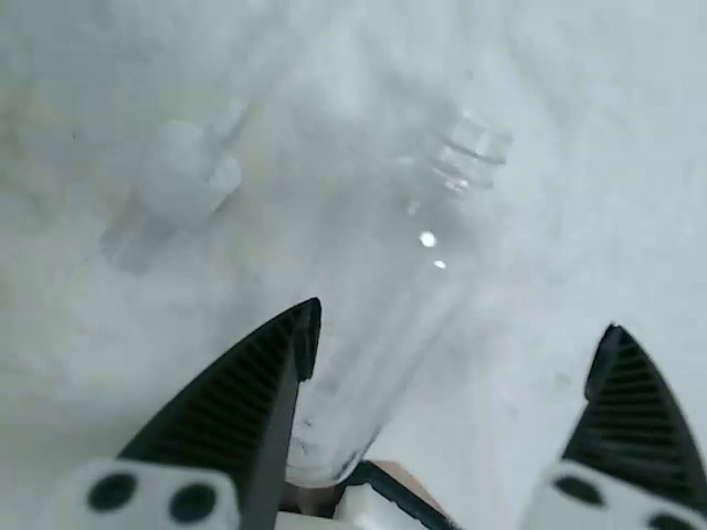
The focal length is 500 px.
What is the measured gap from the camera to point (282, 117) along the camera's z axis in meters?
0.144

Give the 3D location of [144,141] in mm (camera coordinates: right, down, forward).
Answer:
(-65, -37, 148)

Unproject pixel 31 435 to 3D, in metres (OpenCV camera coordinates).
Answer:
(-0.136, 0.070, 0.204)

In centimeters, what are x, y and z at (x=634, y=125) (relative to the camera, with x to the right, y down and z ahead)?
(7.4, -3.8, 13.6)

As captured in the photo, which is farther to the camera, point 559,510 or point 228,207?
point 228,207

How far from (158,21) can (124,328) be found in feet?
0.339

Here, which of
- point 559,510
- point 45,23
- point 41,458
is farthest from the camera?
point 41,458

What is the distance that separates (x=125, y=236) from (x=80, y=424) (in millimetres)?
89

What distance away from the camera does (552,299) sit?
165 mm

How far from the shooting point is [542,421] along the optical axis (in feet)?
0.619

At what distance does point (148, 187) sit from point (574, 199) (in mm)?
130

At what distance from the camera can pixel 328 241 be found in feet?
0.530

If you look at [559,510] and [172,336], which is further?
[172,336]

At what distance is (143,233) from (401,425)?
116 mm

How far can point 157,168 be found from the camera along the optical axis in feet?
0.497

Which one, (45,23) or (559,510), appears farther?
(45,23)

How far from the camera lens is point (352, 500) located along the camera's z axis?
0.201m

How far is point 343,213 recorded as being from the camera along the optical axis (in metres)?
0.157

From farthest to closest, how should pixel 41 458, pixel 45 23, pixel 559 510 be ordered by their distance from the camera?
pixel 41 458 > pixel 45 23 > pixel 559 510

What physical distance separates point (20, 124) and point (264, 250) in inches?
3.12

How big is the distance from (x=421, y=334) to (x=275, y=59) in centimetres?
9.9

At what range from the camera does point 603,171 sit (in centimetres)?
14.4

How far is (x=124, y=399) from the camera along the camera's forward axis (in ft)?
0.634
